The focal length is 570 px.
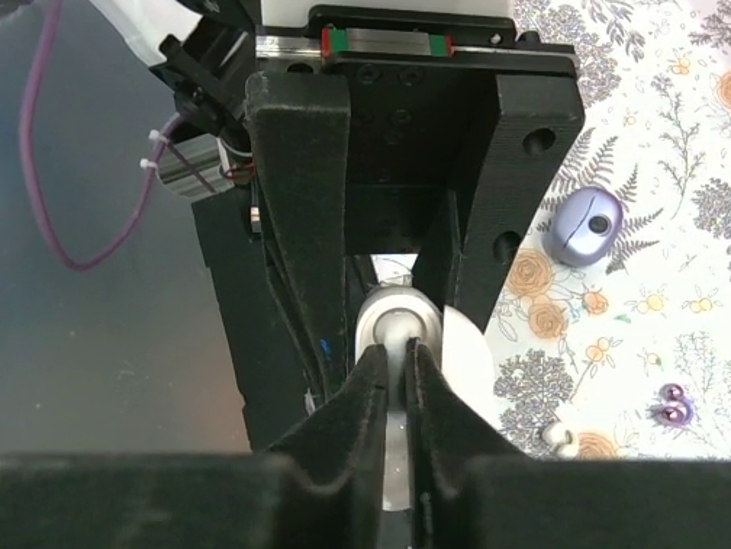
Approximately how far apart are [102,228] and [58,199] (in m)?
0.059

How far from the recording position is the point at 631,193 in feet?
1.456

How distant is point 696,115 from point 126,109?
0.517 m

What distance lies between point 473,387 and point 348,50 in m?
0.087

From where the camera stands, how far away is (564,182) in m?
0.457

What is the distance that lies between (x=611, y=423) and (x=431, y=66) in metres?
0.352

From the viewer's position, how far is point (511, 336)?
16.94 inches

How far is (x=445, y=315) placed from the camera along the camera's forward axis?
0.485 ft

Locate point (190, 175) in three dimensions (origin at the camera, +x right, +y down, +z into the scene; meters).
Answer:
(-0.158, -0.090, 0.531)

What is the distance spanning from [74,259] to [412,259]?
30.6 centimetres

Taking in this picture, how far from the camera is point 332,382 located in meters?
0.163

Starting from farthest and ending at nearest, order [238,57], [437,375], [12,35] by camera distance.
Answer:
1. [12,35]
2. [238,57]
3. [437,375]

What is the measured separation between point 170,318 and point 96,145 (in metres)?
0.196

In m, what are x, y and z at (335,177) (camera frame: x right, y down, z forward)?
(-0.007, -0.022, 0.134)

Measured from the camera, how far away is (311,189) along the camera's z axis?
0.136m

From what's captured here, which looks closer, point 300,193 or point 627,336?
point 300,193

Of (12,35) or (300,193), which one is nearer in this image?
(300,193)

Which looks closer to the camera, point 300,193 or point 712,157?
point 300,193

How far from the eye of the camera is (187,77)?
0.390m

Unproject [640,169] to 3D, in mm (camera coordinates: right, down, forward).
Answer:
(223, -85, 448)

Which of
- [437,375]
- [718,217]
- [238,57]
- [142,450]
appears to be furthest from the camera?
[142,450]

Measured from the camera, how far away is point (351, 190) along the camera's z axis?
0.172m

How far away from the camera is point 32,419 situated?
49.0cm
